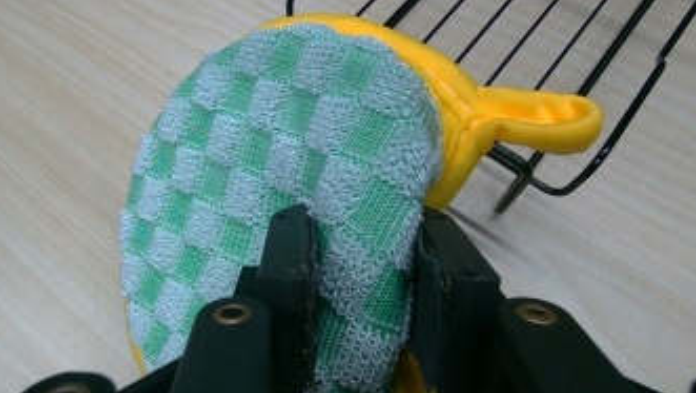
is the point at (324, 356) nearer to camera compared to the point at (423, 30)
yes
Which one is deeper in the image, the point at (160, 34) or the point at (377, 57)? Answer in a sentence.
The point at (160, 34) is more distant.
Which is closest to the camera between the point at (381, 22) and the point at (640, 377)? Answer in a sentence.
Pretty sure it's the point at (640, 377).
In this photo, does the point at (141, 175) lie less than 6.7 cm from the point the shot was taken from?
no
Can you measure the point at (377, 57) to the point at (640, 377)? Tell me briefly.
Close to 17.7 cm.
